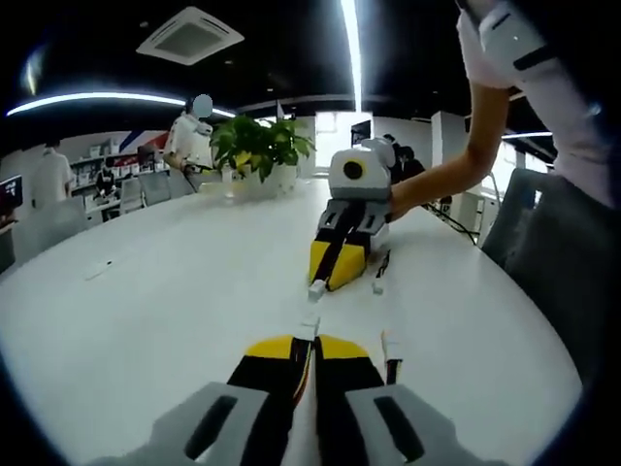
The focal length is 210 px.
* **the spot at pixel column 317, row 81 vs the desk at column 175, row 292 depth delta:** 132.6 in.
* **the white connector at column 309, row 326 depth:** 5.1 in.
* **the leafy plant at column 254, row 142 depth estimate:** 23.3 in.
